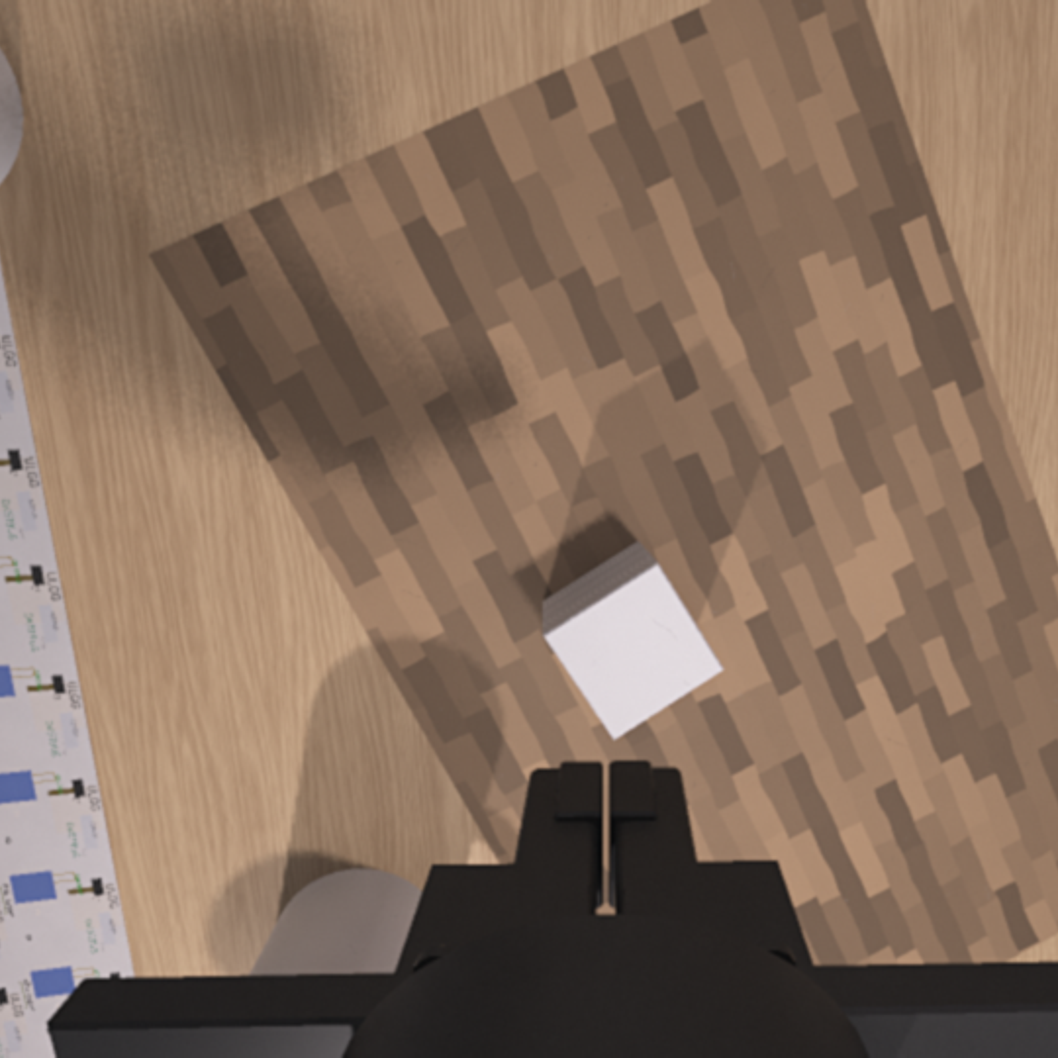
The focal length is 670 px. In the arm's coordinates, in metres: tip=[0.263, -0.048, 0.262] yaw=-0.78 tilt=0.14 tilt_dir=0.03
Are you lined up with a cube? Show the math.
Cube: at (627, 639)
Where the gripper would land: (563, 563)
Gap right in the picture ≈ 0.025 m
Gap up in the picture ≈ -0.021 m
Picture right, in the arm's axes = (cos(yaw), sin(yaw)) = (cos(-0.78), sin(-0.78)) = (0.711, -0.703)
Picture up, in the arm's axes = (-sin(yaw), cos(yaw)) = (0.703, 0.711)
Move = gap right × picture right + gap up × picture up = 0.025 × (0.711, -0.703) + (-0.021) × (0.703, 0.711) = (0.003, -0.033) m
Goal = tip + move = (0.263, -0.048) + (0.003, -0.033) = (0.266, -0.081) m
Length of the move = √(0.003² + (-0.033)²) = 0.033 m
Lined up (within 0.02 m)? 0.033 ≥ 0.02, so no
